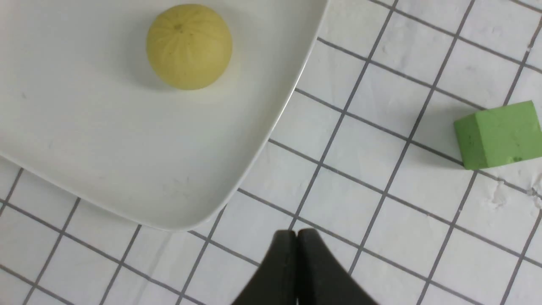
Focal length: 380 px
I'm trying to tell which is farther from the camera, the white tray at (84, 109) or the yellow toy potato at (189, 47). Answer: The white tray.
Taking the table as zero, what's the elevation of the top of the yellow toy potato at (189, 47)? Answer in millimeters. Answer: 48 millimeters.
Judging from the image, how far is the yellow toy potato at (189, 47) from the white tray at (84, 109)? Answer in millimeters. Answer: 98 millimeters.
